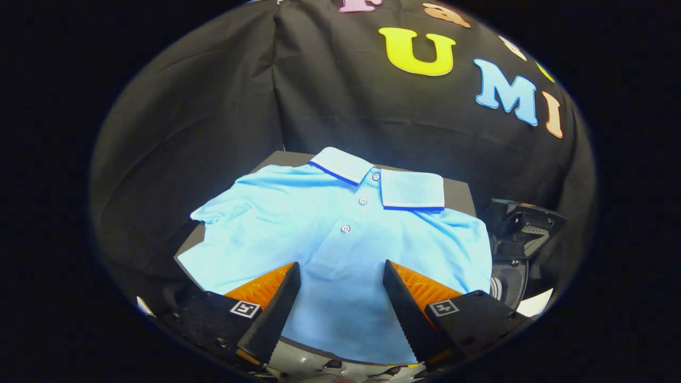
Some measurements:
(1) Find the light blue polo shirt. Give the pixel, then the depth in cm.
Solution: (340, 239), 17.6 centimetres
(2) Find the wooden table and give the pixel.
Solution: Wooden table not found
